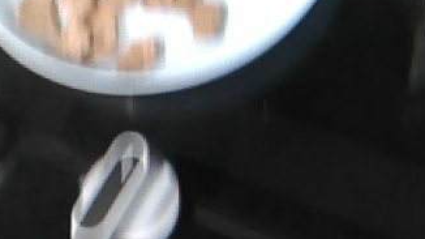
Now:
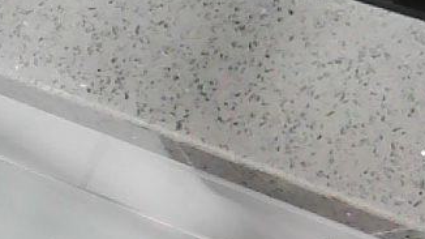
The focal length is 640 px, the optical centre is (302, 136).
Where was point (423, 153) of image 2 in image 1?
out of view
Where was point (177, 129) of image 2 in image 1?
out of view
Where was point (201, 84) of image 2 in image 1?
out of view
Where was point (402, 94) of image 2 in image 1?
out of view
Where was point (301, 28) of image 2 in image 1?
out of view
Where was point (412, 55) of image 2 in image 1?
out of view
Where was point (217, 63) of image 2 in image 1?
out of view
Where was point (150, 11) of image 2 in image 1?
out of view
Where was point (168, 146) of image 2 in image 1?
out of view
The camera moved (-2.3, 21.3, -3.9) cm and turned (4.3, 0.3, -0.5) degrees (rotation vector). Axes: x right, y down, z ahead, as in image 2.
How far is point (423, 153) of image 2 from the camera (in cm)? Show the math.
Same point in image 1: out of view, so can't triangulate
Estimated depth ≈ 25.2 cm
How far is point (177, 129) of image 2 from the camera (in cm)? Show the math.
Same point in image 1: out of view, so can't triangulate
Estimated depth ≈ 26.4 cm
